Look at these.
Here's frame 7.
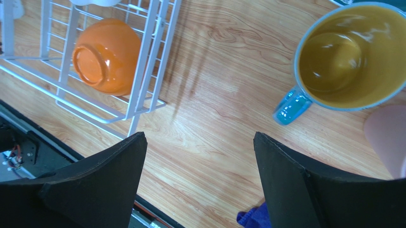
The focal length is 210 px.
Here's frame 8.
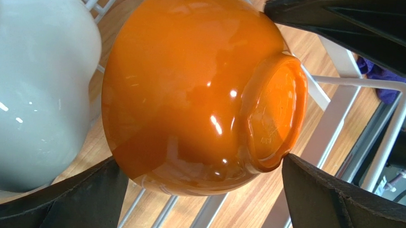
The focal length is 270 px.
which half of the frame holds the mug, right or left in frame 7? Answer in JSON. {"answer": "right"}
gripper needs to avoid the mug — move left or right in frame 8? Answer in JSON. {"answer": "right"}
